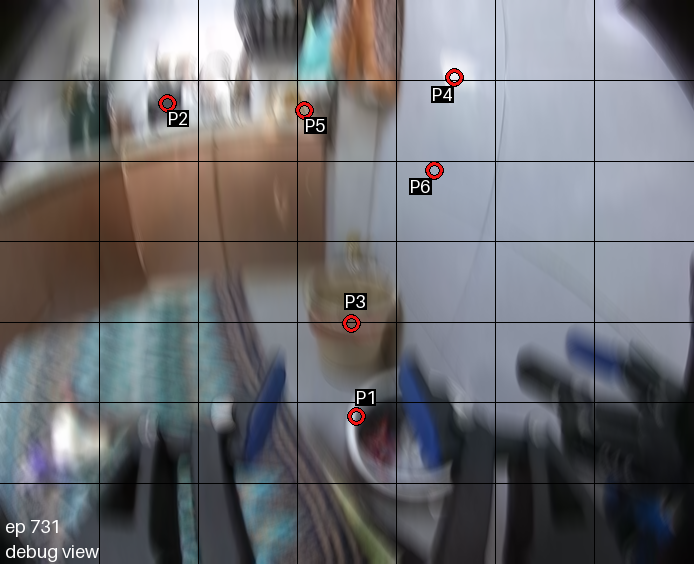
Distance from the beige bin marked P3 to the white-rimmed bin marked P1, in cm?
about 26.1cm
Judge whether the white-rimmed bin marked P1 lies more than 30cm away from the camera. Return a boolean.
true
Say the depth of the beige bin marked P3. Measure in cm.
about 66.8cm
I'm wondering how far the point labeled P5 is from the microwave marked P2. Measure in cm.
about 84.6cm
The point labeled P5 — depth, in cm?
about 115.9cm
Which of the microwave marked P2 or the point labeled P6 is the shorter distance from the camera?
the point labeled P6
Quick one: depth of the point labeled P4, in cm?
about 36.3cm
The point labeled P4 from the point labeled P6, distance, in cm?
about 22.2cm
